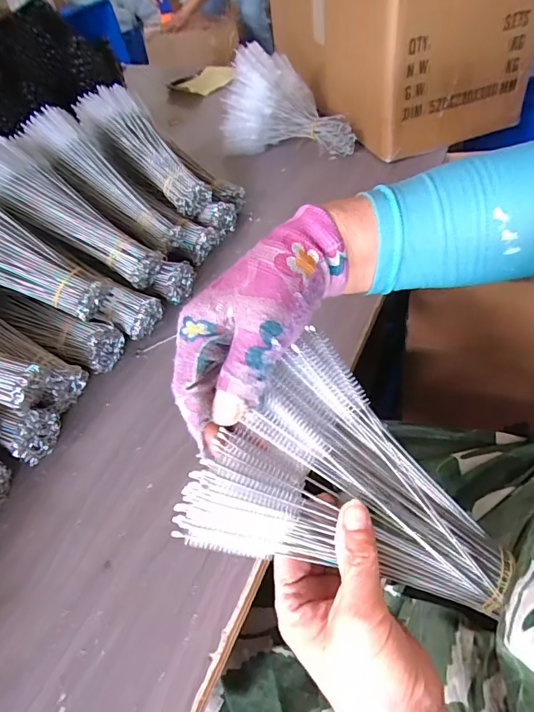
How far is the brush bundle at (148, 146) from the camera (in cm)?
61.7
